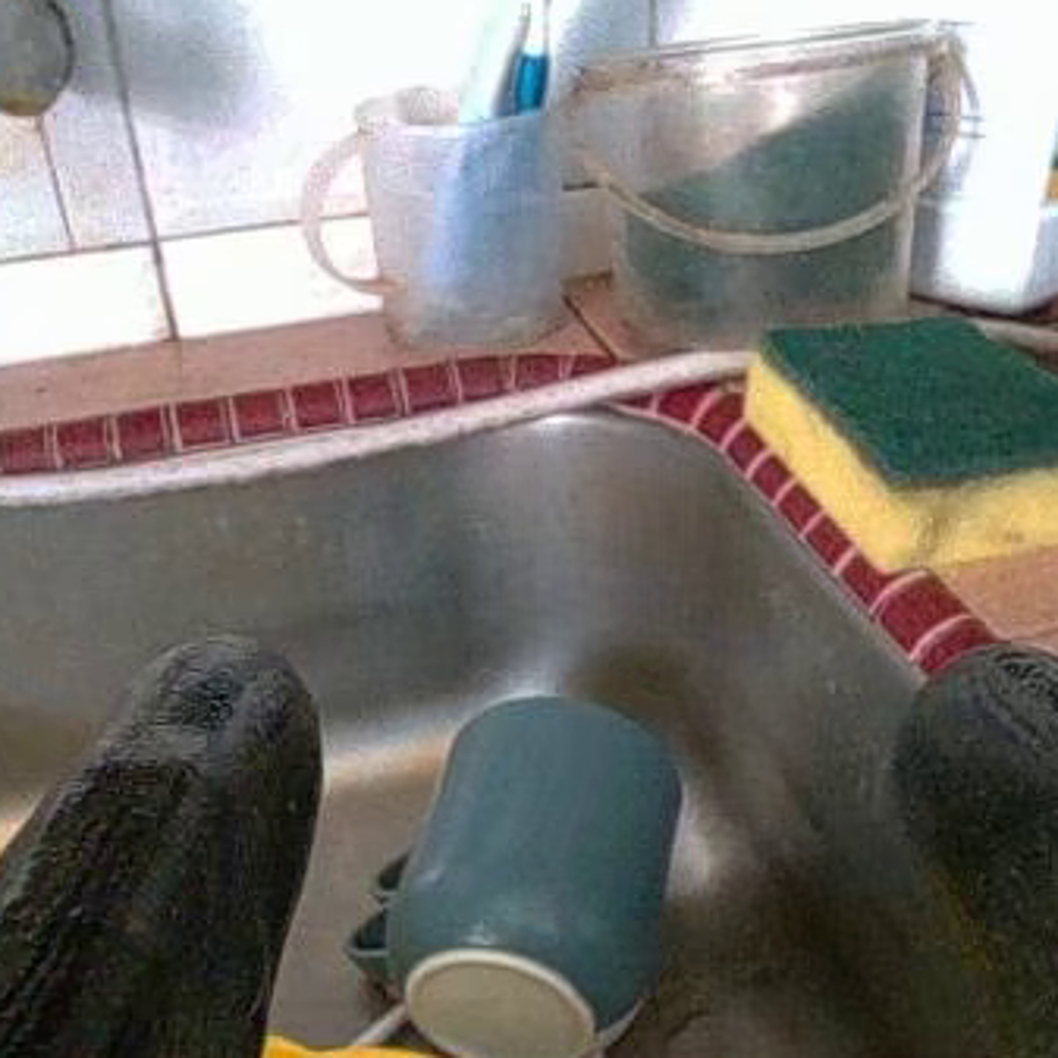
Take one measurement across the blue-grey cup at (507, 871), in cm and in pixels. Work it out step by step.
Actual span ~ 7.9 cm
Endpoints: (421, 829), (660, 947)
Span in pixels = sqrt((660 - 421)**2 + (947 - 829)**2) = 267 px
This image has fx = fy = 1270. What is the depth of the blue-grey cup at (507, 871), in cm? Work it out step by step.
Distance from the camera = focal length * actual span / span in pixels = 1270 * 7.9 / 267 = 37.6 cm
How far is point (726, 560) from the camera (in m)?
0.39
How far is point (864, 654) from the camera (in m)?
0.32
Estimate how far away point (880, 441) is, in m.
0.32
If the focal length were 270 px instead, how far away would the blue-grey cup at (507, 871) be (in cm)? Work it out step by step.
Distance from the camera = focal length * actual span / span in pixels = 270 * 7.9 / 267 = 8.0 cm
